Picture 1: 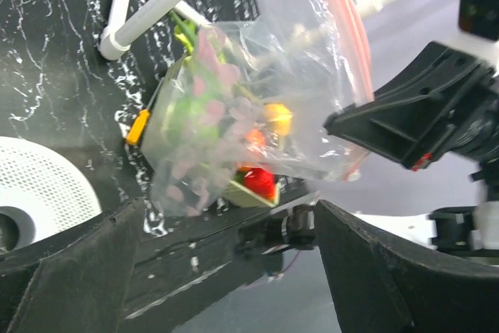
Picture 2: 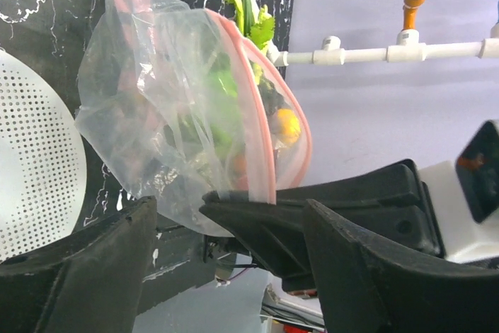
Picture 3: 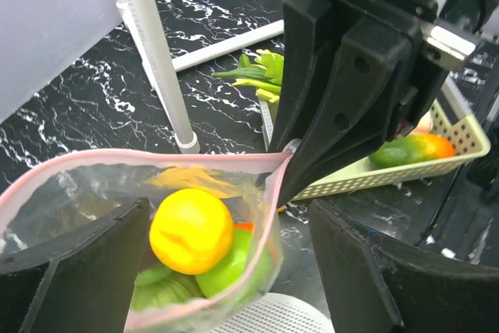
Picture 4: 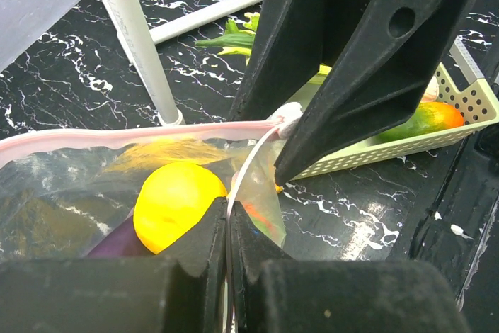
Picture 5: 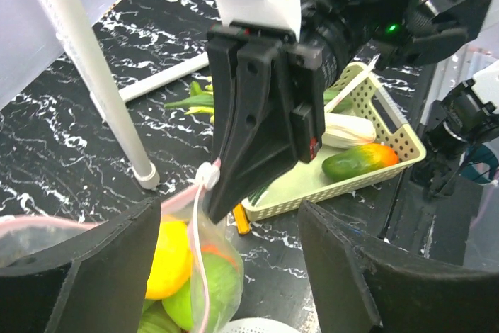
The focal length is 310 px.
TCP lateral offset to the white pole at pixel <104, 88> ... left 12.3 centimetres
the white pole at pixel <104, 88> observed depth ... 29.9 centimetres
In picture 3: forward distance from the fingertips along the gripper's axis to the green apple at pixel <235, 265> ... 2.7 centimetres
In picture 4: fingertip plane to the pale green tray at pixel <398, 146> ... 18.7 centimetres
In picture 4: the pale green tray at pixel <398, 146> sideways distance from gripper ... right 21.3 centimetres
